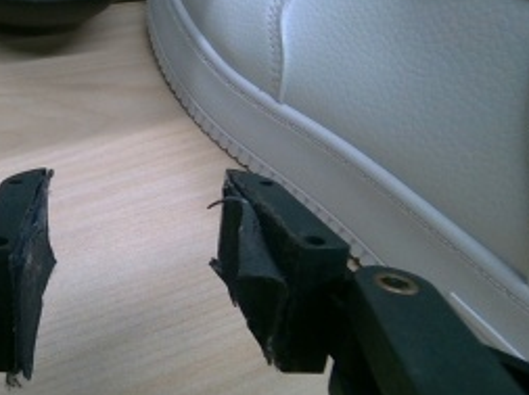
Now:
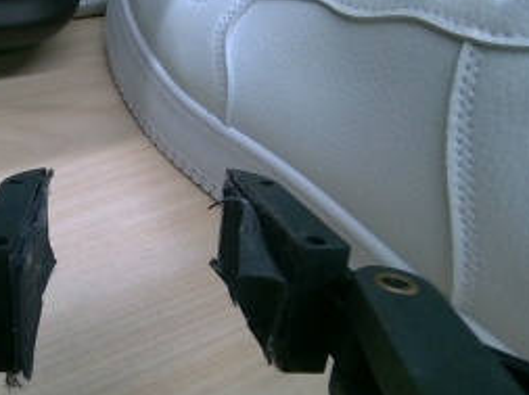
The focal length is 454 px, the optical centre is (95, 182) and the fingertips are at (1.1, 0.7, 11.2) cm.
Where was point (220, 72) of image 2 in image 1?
[275, 48]
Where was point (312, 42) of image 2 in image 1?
[376, 14]
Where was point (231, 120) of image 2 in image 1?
[284, 97]
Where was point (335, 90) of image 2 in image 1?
[402, 62]
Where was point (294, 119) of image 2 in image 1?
[354, 94]
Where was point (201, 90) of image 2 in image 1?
[253, 68]
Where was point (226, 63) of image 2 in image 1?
[281, 39]
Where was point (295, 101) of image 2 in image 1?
[356, 75]
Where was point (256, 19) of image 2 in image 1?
out of view
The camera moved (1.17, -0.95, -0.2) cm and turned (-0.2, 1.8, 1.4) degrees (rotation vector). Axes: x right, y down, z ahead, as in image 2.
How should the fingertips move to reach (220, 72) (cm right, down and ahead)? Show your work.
Match in image 1: (275, 48)
Lens distortion: small
With the camera's turn undone = (275, 48) rotated by (0.2, -1.8, -1.4) degrees = (256, 44)
Shift in x = 256 - 220 = 36 px
Pixels from centre = 256 - 95 = 161 px
Depth = (focal length × move right - pixels from centre × move ahead) / shift = (454 × 1.17 - 161 × (-0.2)) / 36 = (531.18 - (-32.2)) / 36 = 563.38 / 36 = 15.6 cm
Right of the camera = (x - centre x) × depth / focal length = (220 - 95) × 15.6 / 454 = 4.3 cm
Down from the camera = (y - centre y) × depth / focal length = (72 - 182) × 15.6 / 454 = -3.8 cm
Offset = (right, down, depth) - fingertips = (4.3, -3.8, 15.6) - (1.1, 0.7, 11.2) = (3.2, -4.5, 4.4) cm
Between the fingers? no
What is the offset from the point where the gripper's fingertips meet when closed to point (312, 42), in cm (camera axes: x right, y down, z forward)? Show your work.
Match in image 1: (376, 14)
Lens distortion: small
With the camera's turn undone = (376, 14) rotated by (0.2, -1.8, -1.4) degrees = (353, 9)
Shift in x = 353 - 312 = 41 px
Pixels from centre = 353 - 95 = 258 px
Depth = (focal length × move right - pixels from centre × move ahead) / shift = (454 × 1.17 - 258 × (-0.2)) / 41 = (531.18 - (-51.6)) / 41 = 582.78 / 41 = 14.2 cm
Right of the camera = (x - centre x) × depth / focal length = (312 - 95) × 14.2 / 454 = 6.8 cm
Down from the camera = (y - centre y) × depth / focal length = (42 - 182) × 14.2 / 454 = -4.4 cm
Offset = (right, down, depth) - fingertips = (6.8, -4.4, 14.2) - (1.1, 0.7, 11.2) = (5.7, -5.1, 3.0) cm
Between the fingers? no
